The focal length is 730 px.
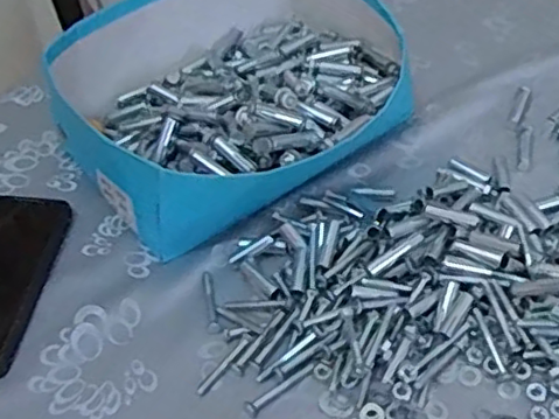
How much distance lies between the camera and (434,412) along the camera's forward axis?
493 mm

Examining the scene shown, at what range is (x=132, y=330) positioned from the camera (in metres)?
0.55

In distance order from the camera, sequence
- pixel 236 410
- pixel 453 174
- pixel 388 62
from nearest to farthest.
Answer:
pixel 236 410, pixel 453 174, pixel 388 62

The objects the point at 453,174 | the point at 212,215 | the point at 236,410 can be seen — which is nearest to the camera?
the point at 236,410

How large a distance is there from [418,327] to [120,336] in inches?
8.74

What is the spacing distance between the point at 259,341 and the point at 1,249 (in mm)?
233

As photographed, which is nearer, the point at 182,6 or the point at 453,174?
the point at 453,174

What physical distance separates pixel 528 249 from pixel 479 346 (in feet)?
0.27

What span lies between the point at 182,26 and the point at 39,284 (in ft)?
0.97

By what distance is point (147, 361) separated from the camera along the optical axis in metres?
0.54

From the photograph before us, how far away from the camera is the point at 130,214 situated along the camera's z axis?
0.59 metres

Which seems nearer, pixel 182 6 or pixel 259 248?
pixel 259 248

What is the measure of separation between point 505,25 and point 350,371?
0.46m

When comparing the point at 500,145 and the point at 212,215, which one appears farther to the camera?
the point at 500,145

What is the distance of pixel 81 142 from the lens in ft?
2.00

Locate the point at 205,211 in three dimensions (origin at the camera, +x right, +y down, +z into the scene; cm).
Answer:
(-5.5, 0.2, 55.3)

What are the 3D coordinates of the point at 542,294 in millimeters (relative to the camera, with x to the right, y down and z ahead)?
(189, 61, 517)

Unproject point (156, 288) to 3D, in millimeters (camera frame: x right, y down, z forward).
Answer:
(-97, 63, 580)

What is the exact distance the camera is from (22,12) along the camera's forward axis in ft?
4.49

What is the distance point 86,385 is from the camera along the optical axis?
0.53 m

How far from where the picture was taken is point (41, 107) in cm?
72.8

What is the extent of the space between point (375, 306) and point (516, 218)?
13.8 cm

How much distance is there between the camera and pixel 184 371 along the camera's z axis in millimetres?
526
